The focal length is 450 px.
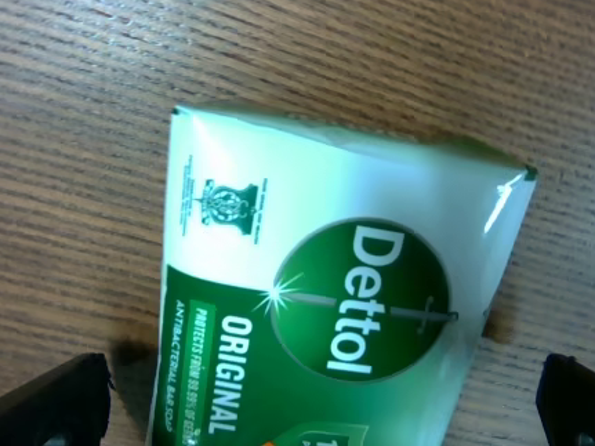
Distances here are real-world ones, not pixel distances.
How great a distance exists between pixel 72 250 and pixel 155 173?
0.025m

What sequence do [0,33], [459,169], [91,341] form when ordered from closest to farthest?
[459,169] < [0,33] < [91,341]

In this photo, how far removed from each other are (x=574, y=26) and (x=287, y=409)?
88 mm

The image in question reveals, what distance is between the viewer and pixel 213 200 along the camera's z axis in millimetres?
65

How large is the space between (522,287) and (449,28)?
0.059 metres

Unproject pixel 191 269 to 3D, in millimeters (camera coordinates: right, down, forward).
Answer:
(-16, 7, 69)

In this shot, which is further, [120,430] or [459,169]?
[120,430]

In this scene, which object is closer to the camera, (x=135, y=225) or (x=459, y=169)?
(x=459, y=169)

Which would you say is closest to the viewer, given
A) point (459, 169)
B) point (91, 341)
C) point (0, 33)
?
point (459, 169)

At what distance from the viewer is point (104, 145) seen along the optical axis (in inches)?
3.57

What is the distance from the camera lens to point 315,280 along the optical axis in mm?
68

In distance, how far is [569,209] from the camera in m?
0.093

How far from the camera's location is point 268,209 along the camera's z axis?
0.065 metres

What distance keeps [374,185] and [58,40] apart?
0.215 ft

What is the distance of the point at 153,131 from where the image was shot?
90 mm

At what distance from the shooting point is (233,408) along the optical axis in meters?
0.075

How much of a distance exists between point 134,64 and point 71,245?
40mm

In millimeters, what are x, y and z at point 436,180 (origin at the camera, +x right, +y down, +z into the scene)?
(20, -6, 64)

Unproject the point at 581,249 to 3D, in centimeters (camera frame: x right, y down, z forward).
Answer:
(6.4, 0.6, 9.6)

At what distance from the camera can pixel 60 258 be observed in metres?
0.099

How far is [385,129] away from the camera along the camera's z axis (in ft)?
0.290

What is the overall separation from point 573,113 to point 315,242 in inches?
2.45

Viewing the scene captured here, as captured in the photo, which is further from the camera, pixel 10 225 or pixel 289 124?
pixel 10 225
